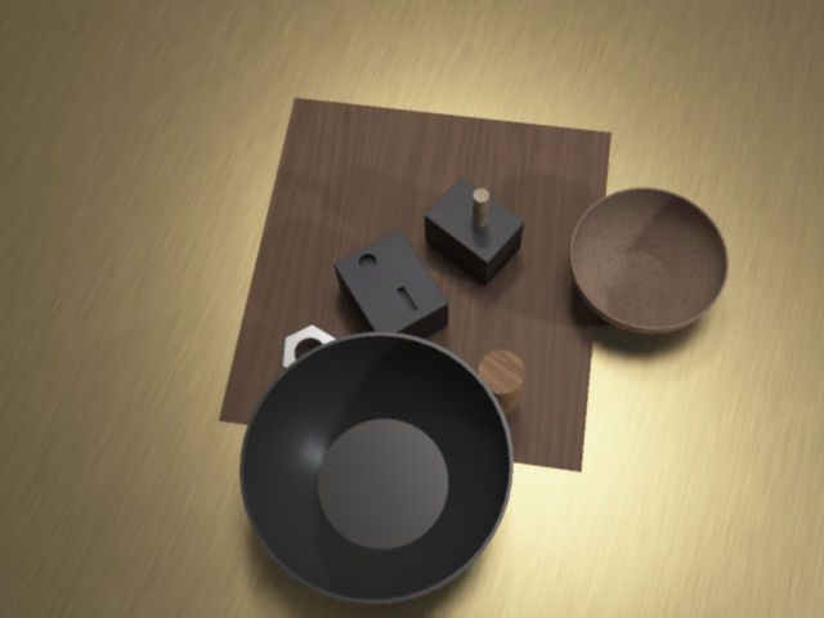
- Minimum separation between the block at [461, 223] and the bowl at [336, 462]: 0.086 m
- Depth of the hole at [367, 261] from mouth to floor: 0.008 m
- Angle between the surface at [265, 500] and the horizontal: 64°
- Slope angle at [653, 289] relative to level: 0°
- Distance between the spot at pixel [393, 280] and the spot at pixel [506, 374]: 0.115 m
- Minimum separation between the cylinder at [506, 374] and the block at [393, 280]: 0.052 m
